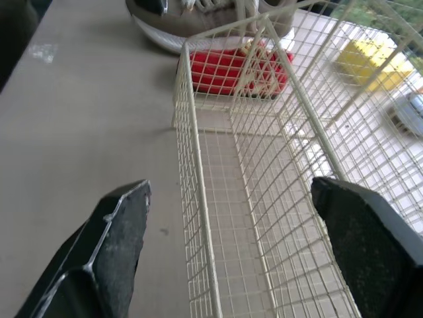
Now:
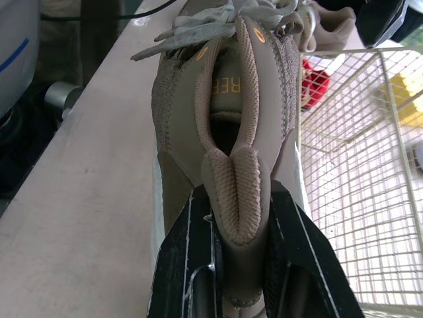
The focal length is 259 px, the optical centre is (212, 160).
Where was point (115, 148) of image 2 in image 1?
[29, 213]
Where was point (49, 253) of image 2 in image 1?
out of view
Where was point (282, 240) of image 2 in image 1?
on the gripper
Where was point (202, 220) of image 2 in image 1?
on the gripper
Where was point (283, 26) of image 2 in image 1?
moved
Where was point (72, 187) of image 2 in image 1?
out of view
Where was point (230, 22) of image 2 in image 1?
out of view
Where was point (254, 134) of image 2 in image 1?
moved
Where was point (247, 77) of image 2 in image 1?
moved
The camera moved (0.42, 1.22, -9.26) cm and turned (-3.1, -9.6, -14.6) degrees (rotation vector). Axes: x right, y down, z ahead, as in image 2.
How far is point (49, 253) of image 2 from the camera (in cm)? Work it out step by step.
Match in image 1: out of view, so can't triangulate
Estimated depth ≈ 25.7 cm
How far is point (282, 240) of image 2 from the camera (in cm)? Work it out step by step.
Match in image 1: it moves with the camera, so can't triangulate
Estimated depth ≈ 5.8 cm
